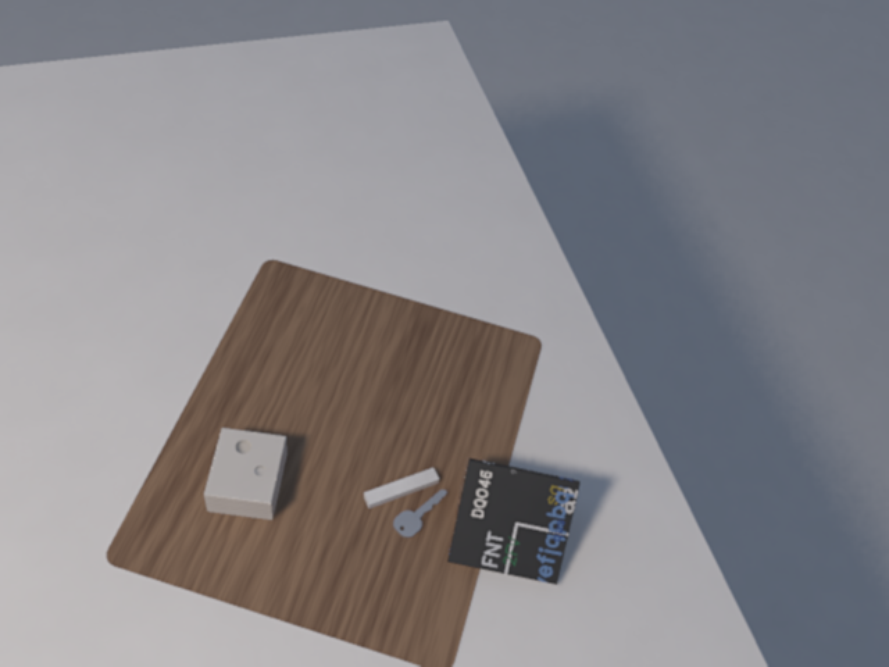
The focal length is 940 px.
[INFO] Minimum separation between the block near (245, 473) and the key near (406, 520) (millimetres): 97
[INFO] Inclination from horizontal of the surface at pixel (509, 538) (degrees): 44
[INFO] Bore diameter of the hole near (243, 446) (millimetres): 13
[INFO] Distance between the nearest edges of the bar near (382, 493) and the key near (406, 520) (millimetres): 8
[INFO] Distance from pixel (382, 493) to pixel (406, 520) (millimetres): 29
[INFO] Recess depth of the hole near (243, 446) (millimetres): 5
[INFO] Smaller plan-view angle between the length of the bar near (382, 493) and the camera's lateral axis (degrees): 25
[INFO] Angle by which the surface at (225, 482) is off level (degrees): 0
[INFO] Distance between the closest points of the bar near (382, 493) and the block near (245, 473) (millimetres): 69
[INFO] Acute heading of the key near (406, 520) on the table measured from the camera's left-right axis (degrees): 45
